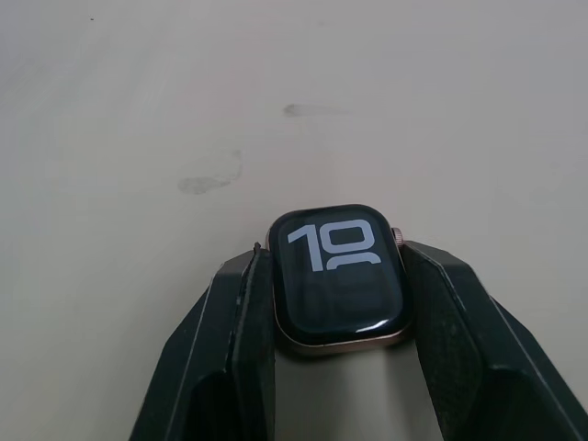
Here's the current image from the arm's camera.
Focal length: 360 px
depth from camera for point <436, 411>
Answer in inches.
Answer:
2.9 inches
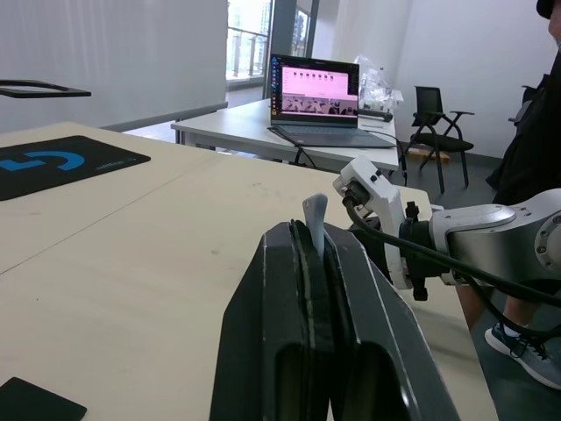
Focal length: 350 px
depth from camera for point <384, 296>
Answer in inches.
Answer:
2.6 inches
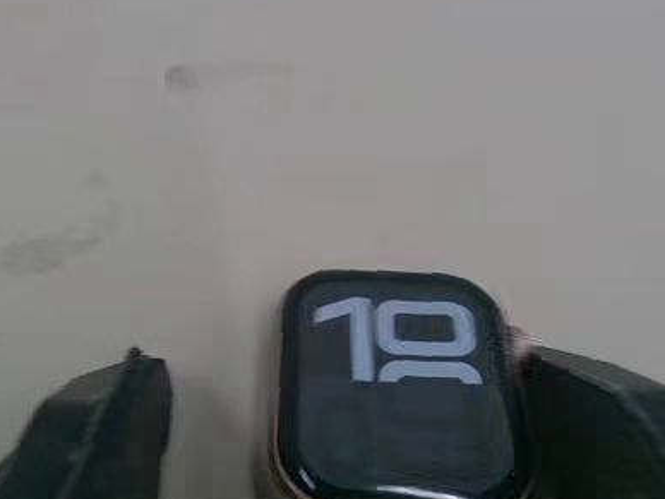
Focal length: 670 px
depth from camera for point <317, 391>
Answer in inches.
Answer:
3.7 inches
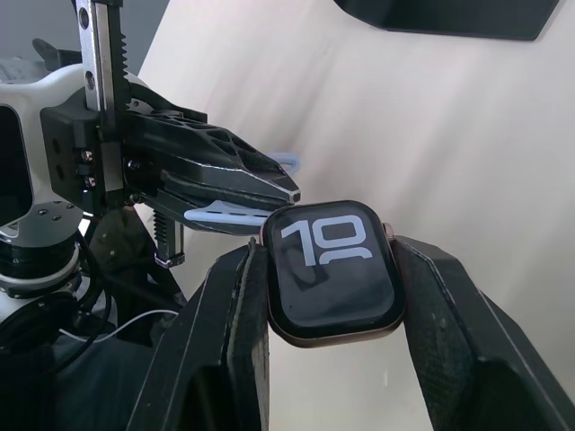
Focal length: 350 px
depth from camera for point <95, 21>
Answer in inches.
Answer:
4.6 inches
